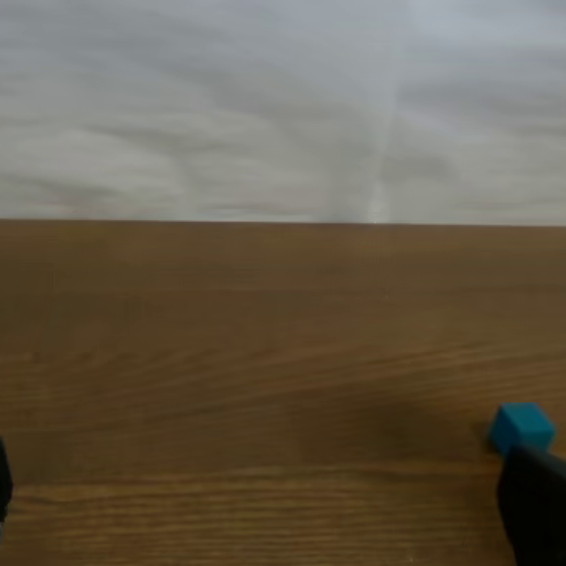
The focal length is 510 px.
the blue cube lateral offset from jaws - Right by 16.5 cm
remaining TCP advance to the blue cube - 19.0 cm
